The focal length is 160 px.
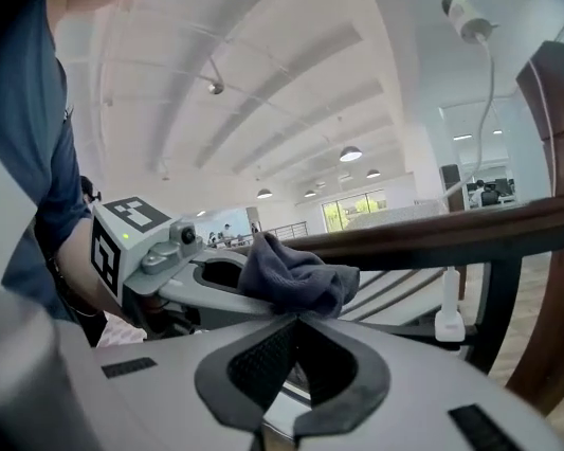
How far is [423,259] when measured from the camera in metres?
0.182

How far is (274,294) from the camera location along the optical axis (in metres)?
0.108

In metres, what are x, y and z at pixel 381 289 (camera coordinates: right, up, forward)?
(1.092, -0.703, 1.481)

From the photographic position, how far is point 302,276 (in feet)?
0.358

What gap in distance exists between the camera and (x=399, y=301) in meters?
1.340

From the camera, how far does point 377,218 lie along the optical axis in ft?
4.913

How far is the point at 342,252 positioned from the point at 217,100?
148.51 inches

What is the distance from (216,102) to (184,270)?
150.43 inches

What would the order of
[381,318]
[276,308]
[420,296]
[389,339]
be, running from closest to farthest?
1. [389,339]
2. [276,308]
3. [420,296]
4. [381,318]

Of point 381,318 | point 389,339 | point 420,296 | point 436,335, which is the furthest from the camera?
point 381,318

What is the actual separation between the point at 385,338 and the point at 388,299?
191.3cm

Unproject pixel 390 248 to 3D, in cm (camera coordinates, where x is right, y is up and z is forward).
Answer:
(16.5, -3.3, 20.9)

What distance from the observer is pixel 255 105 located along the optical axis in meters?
3.033

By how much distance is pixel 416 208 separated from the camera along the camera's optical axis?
1218 mm

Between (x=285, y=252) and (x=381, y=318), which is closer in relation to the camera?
(x=285, y=252)

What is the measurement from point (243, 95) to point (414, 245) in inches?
150.61

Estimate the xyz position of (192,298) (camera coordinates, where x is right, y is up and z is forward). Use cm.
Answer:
(-7.1, -5.4, 11.0)

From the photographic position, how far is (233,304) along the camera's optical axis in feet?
0.367

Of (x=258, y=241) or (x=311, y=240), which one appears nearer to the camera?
(x=258, y=241)

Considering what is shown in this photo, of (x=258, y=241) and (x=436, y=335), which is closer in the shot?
(x=258, y=241)

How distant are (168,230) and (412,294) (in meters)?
1.949

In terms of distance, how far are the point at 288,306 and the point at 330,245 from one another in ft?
0.642

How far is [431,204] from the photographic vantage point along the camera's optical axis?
44.12 inches
